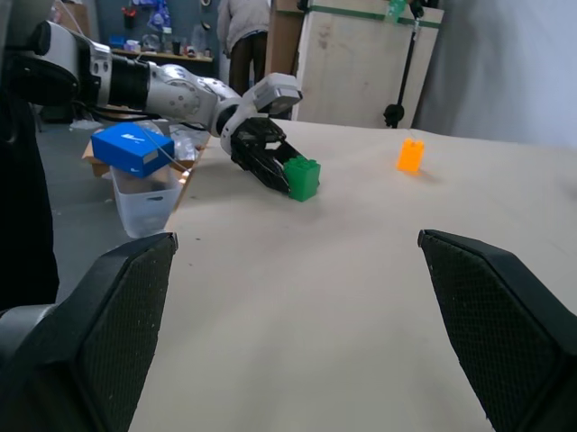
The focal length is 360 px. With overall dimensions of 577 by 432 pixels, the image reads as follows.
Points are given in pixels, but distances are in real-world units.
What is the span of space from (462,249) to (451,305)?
0.050ft

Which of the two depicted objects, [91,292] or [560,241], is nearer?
[91,292]

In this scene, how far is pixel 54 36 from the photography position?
32.7cm

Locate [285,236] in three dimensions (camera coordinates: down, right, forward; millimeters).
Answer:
(20, 1, 330)

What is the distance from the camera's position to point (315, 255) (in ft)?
1.009

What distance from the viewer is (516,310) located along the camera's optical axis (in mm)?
64

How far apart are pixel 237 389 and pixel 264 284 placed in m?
0.088

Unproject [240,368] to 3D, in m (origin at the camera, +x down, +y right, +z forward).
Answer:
(0.087, -0.025, 0.199)

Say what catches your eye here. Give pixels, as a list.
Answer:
- person (241, 27)

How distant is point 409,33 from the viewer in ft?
3.984

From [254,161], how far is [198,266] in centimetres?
16.4

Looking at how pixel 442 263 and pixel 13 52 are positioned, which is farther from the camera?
pixel 13 52

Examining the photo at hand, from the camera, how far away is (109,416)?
6.1 centimetres

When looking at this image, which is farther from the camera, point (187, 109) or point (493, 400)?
point (187, 109)

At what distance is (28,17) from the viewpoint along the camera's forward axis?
29.4cm

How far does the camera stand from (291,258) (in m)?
0.300

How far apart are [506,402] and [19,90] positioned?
0.414 metres

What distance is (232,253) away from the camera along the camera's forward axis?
0.974 feet
